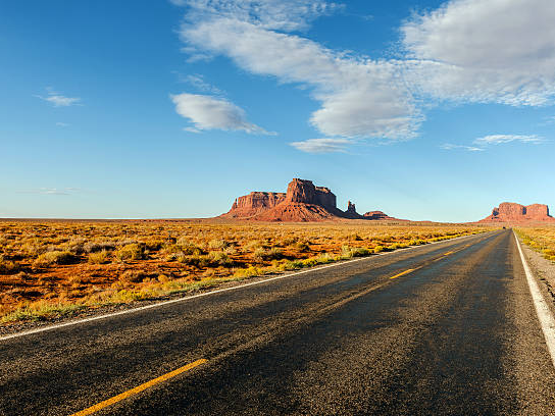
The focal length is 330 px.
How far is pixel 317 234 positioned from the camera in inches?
1935

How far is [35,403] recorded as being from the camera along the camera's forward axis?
332 cm

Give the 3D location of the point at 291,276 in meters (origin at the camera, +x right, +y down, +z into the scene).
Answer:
(0.49, 2.41, 11.57)

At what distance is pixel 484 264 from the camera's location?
14977 millimetres

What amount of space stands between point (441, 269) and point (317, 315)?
887 centimetres

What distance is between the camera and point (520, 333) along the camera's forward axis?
537 cm

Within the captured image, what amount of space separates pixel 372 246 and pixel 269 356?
25.5m

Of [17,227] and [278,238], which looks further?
[17,227]

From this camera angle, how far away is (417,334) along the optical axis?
529 cm

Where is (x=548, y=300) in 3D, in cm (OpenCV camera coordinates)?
(655, 224, 788)

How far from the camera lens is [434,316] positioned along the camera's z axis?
251 inches

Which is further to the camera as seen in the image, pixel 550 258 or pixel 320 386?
pixel 550 258

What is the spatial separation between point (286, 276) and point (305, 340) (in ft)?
21.8

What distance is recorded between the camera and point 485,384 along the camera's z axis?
143 inches

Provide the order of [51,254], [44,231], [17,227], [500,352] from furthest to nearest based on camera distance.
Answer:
[17,227], [44,231], [51,254], [500,352]

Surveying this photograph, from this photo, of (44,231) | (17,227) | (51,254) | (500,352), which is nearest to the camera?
(500,352)

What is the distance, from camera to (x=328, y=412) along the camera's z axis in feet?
10.2

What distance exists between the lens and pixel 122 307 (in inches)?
296

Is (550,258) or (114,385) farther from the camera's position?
(550,258)

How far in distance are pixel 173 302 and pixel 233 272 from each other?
656 centimetres

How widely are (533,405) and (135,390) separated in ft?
13.2

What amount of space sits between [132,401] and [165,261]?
1503 centimetres

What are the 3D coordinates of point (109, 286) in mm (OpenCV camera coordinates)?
(-6043, 2833, 12220)
